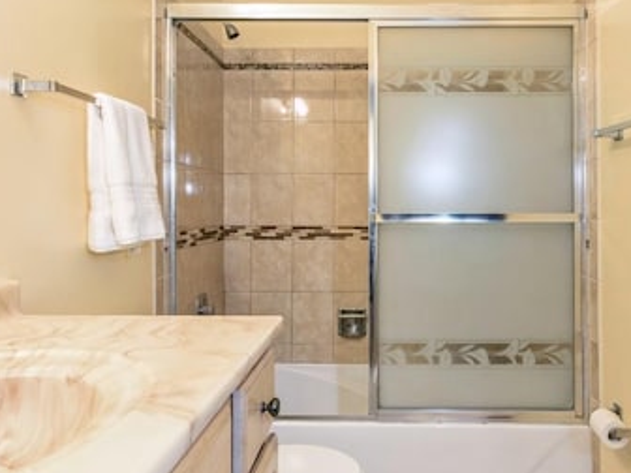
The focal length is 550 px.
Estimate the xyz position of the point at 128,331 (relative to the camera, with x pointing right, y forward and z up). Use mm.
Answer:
(-322, 1008, -164)

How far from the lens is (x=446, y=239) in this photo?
2.00 metres

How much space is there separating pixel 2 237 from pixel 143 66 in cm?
95

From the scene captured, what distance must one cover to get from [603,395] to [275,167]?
191cm

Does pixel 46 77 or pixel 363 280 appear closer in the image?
pixel 46 77

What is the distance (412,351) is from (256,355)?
1.27 m

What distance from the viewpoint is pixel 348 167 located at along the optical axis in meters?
2.91

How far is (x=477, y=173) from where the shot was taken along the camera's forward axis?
1957mm

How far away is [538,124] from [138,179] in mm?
1369

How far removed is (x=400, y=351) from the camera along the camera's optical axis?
6.74ft

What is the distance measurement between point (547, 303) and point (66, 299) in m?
1.56

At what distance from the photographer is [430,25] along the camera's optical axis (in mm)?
1943

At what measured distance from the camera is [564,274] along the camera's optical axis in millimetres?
1936

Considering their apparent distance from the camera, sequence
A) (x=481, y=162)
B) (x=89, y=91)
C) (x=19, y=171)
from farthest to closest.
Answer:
1. (x=481, y=162)
2. (x=89, y=91)
3. (x=19, y=171)

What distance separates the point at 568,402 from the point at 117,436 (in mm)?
1844

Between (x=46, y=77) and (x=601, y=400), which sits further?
(x=601, y=400)

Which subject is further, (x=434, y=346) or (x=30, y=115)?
(x=434, y=346)

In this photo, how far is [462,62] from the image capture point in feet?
6.37

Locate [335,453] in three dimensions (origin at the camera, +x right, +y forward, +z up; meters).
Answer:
(0.06, 1.58, -0.61)

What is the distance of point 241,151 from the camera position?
298 centimetres

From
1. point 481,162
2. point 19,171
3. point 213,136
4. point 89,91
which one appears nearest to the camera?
point 19,171

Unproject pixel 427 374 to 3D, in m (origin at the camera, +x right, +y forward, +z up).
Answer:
(0.42, 2.04, -0.51)

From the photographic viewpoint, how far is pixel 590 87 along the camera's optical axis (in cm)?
180
